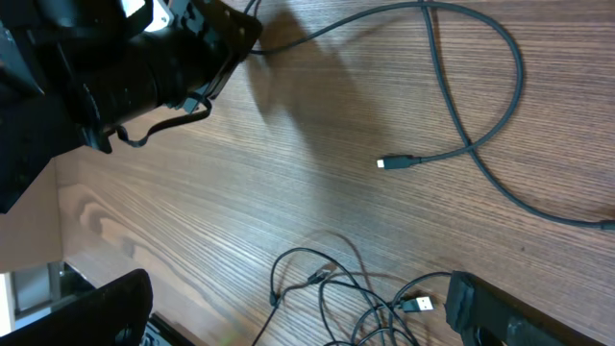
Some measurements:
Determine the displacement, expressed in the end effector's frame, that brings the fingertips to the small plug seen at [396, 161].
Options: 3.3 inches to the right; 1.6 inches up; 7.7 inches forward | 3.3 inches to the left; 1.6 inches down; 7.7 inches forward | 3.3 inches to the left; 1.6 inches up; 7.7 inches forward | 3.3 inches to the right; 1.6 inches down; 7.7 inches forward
3.3 inches to the right; 1.6 inches down; 7.7 inches forward
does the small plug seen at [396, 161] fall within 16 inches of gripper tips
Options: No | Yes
Yes
